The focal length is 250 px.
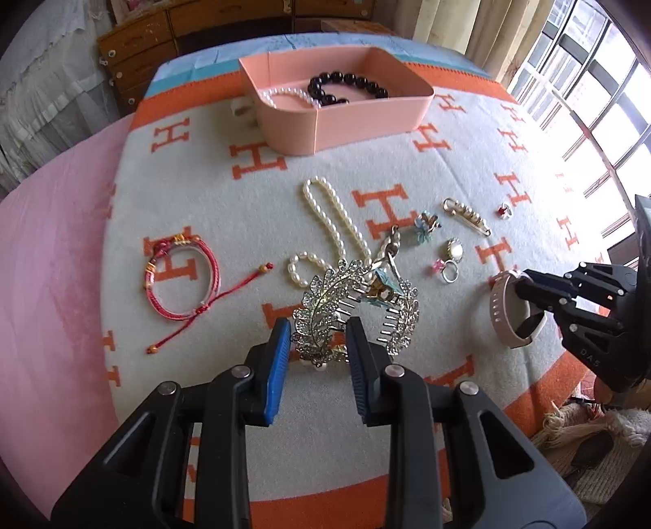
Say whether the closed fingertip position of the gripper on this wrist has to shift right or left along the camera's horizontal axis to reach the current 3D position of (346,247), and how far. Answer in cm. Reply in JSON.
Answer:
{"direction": "right", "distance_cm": 2.0}

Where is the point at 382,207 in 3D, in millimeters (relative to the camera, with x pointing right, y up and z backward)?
(50, 37, -191)

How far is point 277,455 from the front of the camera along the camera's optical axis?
0.123 m

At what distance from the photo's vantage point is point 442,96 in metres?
0.269

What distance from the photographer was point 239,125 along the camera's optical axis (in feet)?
0.719

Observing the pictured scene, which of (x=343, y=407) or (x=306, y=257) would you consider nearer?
(x=343, y=407)

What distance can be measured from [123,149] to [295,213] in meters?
0.234

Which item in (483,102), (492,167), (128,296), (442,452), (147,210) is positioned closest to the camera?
(442,452)

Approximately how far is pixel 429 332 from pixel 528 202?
0.690 feet

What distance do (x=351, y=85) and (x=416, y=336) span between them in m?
0.281

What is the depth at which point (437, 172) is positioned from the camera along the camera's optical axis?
0.210m

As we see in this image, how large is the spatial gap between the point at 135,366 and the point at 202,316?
0.072 m

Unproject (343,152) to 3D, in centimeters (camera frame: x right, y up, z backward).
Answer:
(2.2, 9.1, -21.0)

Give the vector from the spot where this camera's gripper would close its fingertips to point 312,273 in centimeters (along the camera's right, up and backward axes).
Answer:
(-0.4, 2.2, -3.8)

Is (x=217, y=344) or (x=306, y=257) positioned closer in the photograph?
(x=217, y=344)

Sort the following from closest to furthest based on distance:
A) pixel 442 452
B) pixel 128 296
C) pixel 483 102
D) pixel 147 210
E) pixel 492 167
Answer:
pixel 442 452
pixel 128 296
pixel 147 210
pixel 492 167
pixel 483 102

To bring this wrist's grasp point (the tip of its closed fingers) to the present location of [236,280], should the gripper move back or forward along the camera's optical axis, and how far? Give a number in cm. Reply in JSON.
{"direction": "forward", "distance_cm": 3.3}

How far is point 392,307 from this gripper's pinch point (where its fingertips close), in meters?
0.041

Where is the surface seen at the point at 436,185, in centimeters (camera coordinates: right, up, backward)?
(10.7, 6.3, -20.4)

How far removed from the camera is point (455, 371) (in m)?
0.147

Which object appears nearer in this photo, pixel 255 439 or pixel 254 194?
pixel 255 439

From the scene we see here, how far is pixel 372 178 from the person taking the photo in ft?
0.660

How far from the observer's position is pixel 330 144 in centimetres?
20.6

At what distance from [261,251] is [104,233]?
0.162 metres

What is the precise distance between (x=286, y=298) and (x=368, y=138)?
0.165m

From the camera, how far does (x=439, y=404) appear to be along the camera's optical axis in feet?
0.201

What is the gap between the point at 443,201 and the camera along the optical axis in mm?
198
